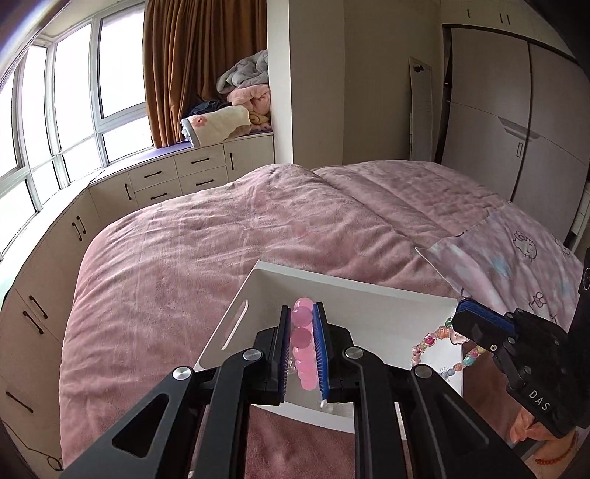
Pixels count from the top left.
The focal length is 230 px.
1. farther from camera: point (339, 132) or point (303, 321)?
Point (339, 132)
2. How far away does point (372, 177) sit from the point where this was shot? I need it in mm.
Approximately 840 millimeters
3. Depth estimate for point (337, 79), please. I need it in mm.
Approximately 1096 millimeters
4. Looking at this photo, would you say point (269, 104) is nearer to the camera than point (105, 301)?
No
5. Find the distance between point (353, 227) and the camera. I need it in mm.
Approximately 461 millimeters
